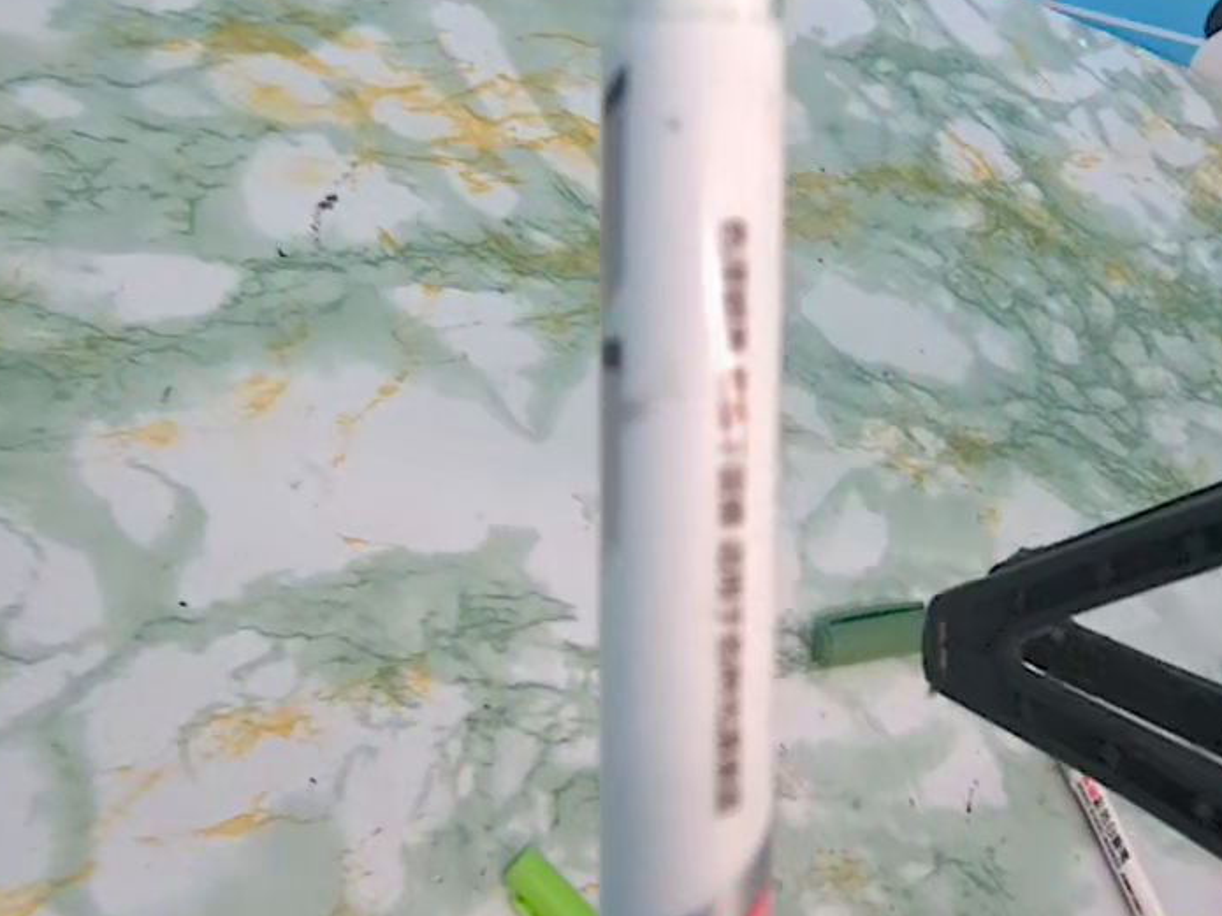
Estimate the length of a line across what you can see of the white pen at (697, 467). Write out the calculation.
Real span ≈ 1.0 cm
Opposite edges: (602, 466), (777, 468)
Apparent span = sqrt((777 - 602)^2 + (468 - 466)^2) = 175 px
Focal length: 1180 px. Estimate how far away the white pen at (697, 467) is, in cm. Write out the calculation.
Distance from the camera = focal length * real span / apparent span = 1180 * 1.0 / 175 = 6.7 cm
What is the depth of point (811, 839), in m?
0.37
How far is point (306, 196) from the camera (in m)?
0.39
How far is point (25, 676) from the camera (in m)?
0.29
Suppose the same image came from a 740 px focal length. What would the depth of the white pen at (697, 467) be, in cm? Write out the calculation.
Distance from the camera = focal length * real span / apparent span = 740 * 1.0 / 175 = 4.2 cm
